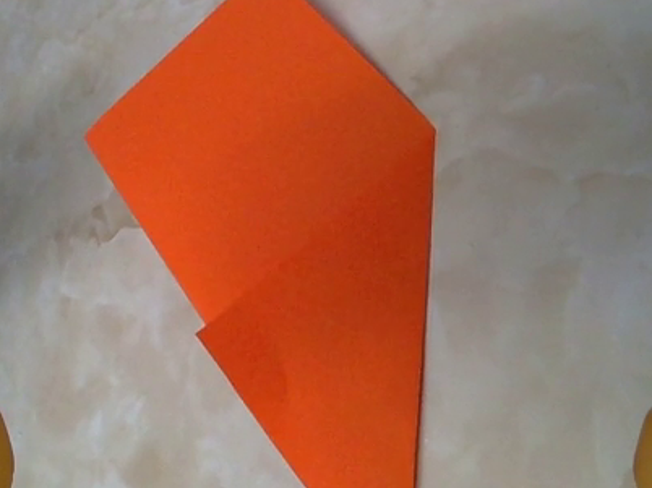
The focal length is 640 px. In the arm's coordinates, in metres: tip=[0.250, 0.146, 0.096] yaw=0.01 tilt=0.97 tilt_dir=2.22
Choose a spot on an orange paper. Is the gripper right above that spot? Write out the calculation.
Orange paper: at (268, 161)
Going straight down, the gripper lands at: (552, 414)
Gap right in the picture ≈ -0.082 m
Gap up in the picture ≈ 0.080 m
Picture right, in the arm's axes = (cos(yaw), sin(yaw)) = (cos(0.01), sin(0.01)) = (1.000, 0.010)
Picture up, in the arm's axes = (-sin(yaw), cos(yaw)) = (-0.010, 1.000)
Move = gap right · picture right + gap up · picture up = -0.082 · (1.000, 0.010) + 0.080 · (-0.010, 1.000) = (-0.083, 0.079) m
New position = tip + move = (0.250, 0.146) + (-0.083, 0.079) = (0.167, 0.225) m
Distance to move = √((-0.083)² + 0.079²) = 0.115 m
Lined up (within 0.02 m)? 0.115 ≥ 0.02, so no
